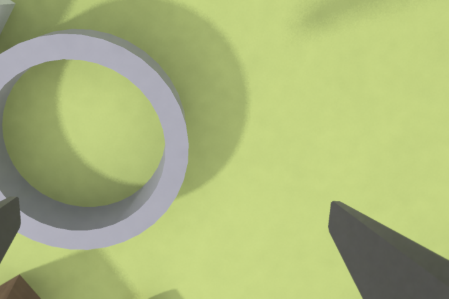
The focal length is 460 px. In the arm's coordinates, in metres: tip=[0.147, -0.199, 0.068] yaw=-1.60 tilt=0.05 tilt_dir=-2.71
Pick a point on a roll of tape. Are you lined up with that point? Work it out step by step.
Roll of tape: pixel (38, 207)
Where the gripper would land: (173, 146)
Error right in the image ~ -0.062 m
Error up in the image ~ -0.034 m
Image right, in the arm's axes = (cos(yaw), sin(yaw)) = (cos(-1.60), sin(-1.60)) = (-0.029, -1.000)
Image up, in the arm's axes = (-sin(yaw), cos(yaw)) = (1.000, -0.029)
Move = error right * image right + error up * image up = -0.062 * (-0.029, -1.000) + (-0.034) * (1.000, -0.029) = (-0.032, 0.063) m
Target = tip + move = (0.147, -0.199) + (-0.032, 0.063) = (0.115, -0.136) m
Length of the move = sqrt((-0.032)**2 + 0.063**2) = 0.071 m
Lined up (within 0.02 m)? 0.071 >= 0.02, so no
